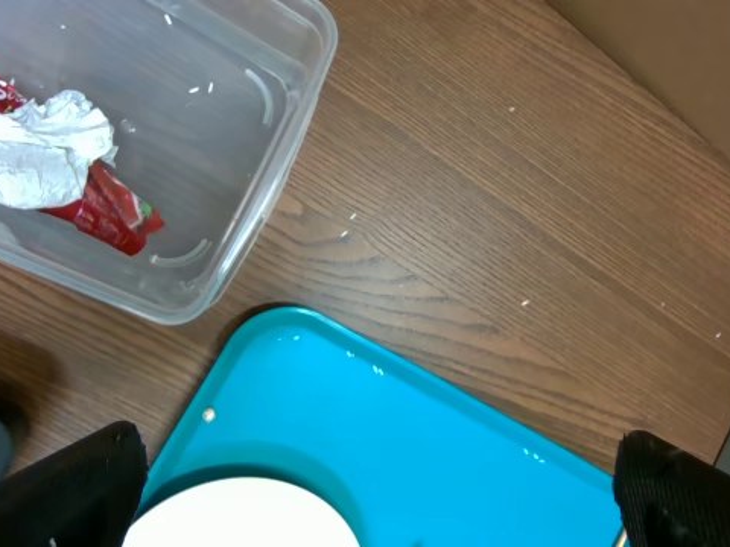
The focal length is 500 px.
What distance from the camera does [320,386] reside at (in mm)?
367

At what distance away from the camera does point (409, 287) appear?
38.5 centimetres

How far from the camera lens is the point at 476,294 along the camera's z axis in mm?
399

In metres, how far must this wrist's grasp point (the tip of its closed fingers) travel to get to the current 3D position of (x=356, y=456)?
0.300

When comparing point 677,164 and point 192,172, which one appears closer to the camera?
point 192,172

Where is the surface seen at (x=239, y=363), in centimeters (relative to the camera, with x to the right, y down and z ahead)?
(-8.8, 6.4, 35.2)

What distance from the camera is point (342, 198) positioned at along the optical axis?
1.214ft

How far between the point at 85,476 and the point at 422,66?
369 mm

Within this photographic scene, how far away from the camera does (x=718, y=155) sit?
17.76 inches

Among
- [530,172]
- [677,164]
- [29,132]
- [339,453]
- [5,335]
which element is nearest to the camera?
[29,132]

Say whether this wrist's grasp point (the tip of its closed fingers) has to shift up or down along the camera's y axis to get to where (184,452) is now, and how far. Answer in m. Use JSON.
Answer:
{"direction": "down", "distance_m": 0.090}

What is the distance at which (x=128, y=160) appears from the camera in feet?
1.090

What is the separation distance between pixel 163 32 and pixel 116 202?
123 mm

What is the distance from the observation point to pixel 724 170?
0.454m

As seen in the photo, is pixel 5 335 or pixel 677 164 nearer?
pixel 5 335

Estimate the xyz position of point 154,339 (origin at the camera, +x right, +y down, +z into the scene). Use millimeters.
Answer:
(-144, 45, 342)

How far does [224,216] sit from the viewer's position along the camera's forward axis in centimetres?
34.9

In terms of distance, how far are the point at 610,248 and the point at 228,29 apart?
0.353 meters

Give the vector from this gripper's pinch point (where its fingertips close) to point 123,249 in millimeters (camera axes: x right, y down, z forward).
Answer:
(-148, -48, 208)

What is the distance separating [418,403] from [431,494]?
76 millimetres

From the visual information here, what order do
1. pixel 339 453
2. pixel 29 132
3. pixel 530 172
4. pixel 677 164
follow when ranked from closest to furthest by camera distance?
pixel 29 132 < pixel 339 453 < pixel 530 172 < pixel 677 164

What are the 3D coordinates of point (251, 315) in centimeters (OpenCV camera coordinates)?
(-8.1, 3.0, 35.7)

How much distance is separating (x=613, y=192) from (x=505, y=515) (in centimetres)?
29.4

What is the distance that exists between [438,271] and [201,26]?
24.3 cm

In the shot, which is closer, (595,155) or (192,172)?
(192,172)

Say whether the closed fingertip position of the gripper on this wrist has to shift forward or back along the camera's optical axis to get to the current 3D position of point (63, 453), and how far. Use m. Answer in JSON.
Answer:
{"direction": "back", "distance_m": 0.017}

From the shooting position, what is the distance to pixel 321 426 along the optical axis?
36.9cm
